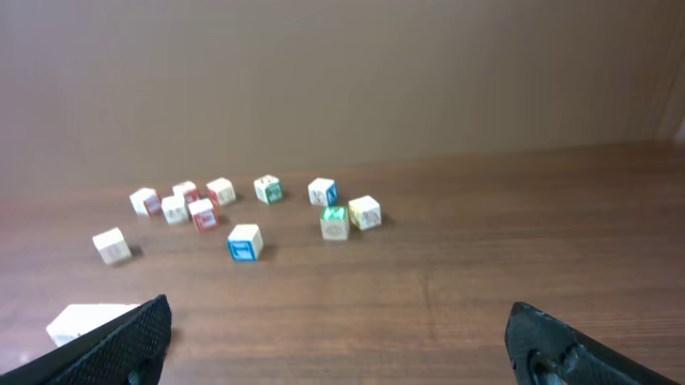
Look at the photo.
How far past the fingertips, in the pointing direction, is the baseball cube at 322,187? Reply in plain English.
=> About 38.9 centimetres along the axis.
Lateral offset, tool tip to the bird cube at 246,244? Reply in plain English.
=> I'd say 11.0 centimetres left.
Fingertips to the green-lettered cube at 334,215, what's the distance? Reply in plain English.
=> approx 33.2 centimetres
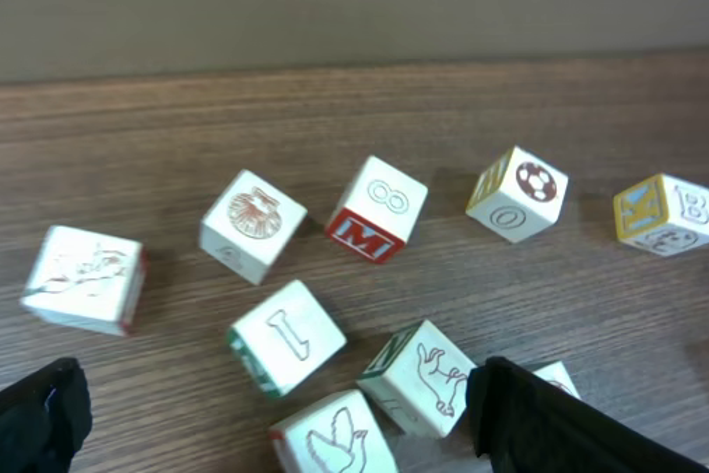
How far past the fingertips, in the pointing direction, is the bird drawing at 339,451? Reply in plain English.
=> About 3.4 centimetres along the axis.
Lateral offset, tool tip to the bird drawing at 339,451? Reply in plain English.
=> I'd say 1.8 centimetres right.
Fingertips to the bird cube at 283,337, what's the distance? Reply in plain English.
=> approx 7.1 centimetres
